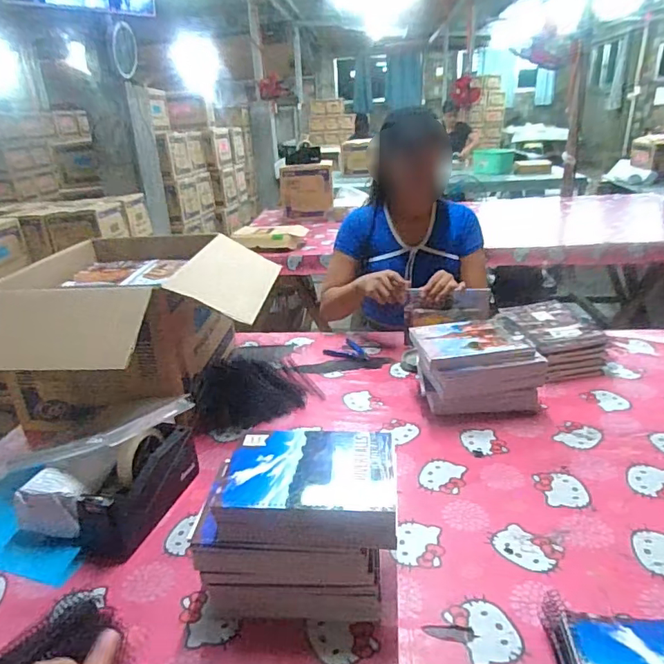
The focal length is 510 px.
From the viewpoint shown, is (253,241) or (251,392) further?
(253,241)

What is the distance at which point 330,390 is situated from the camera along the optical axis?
111.6cm

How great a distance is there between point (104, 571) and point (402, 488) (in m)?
0.45

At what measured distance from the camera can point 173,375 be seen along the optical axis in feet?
3.16

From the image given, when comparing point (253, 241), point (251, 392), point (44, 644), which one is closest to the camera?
point (44, 644)

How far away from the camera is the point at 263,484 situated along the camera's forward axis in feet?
1.89

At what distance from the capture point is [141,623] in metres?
0.60

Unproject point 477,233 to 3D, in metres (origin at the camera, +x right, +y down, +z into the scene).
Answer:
(0.410, -0.280, 1.441)

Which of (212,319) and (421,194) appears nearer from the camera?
(212,319)

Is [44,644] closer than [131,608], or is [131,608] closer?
[44,644]

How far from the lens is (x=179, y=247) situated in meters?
1.46

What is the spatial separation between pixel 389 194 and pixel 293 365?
0.54 m

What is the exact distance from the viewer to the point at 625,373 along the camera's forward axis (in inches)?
43.89

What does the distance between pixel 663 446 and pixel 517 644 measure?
51.5 cm

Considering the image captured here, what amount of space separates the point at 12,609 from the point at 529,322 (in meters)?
1.09

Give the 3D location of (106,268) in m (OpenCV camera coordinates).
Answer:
(-0.569, -0.160, 1.271)

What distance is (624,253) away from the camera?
95.08 inches

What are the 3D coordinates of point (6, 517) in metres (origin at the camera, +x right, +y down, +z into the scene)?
(-0.506, 0.288, 0.779)

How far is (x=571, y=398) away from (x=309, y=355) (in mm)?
610

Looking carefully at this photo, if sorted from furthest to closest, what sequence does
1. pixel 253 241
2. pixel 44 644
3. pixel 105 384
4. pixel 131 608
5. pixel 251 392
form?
pixel 253 241
pixel 251 392
pixel 105 384
pixel 131 608
pixel 44 644

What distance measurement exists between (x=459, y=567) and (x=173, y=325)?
0.63 m

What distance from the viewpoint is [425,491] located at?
31.52 inches

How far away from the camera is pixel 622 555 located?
2.201 feet
